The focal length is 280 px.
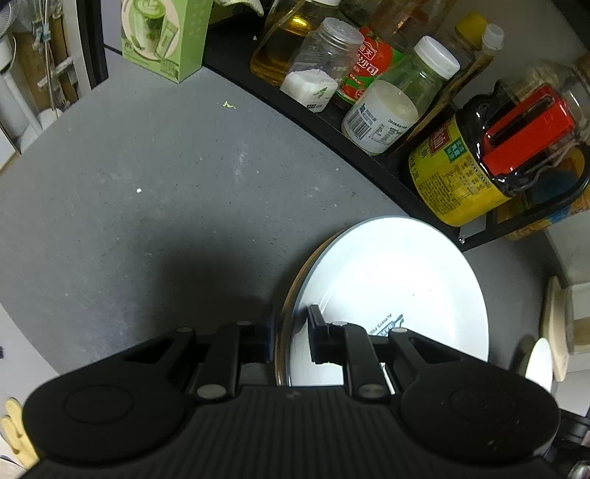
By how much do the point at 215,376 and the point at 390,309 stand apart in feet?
0.558

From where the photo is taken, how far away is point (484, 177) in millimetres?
186

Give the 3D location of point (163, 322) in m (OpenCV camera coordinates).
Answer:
(-0.089, 0.052, 0.167)

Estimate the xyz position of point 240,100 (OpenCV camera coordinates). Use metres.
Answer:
(-0.053, -0.143, 0.240)

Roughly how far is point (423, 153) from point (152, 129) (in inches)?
9.90

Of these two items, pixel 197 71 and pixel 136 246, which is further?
pixel 197 71

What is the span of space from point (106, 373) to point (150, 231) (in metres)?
0.142

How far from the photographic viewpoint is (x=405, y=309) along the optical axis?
210 millimetres

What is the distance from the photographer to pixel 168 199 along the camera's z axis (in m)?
0.192

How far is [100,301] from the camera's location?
154 mm

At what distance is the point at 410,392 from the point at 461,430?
0.69 inches

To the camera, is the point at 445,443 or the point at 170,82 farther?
the point at 170,82

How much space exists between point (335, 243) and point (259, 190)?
8.1 centimetres

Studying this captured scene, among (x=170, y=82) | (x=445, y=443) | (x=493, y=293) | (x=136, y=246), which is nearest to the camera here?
(x=445, y=443)

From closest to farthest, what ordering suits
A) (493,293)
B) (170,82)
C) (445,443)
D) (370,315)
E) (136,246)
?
(445,443) → (136,246) → (370,315) → (170,82) → (493,293)

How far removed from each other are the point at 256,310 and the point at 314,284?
0.051 m

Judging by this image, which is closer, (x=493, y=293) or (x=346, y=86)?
(x=346, y=86)

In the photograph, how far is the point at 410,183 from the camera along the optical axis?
25.6cm

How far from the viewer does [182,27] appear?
161 mm

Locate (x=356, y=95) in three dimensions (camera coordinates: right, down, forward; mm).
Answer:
(64, -155, 249)

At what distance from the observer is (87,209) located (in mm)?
166

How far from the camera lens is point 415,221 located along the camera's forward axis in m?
0.204

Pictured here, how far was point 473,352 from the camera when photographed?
20.1cm
